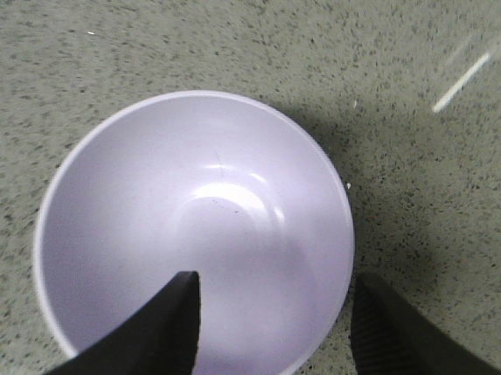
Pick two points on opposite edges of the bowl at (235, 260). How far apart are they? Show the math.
Real span ≈ 13.2 cm
Endpoints: (53, 179), (340, 308)
Span in pixels = √((340 − 53)² + (308 − 179)²) = 315 px
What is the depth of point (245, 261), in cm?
23.1
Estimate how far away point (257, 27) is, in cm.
26.7
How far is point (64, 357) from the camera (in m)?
0.226
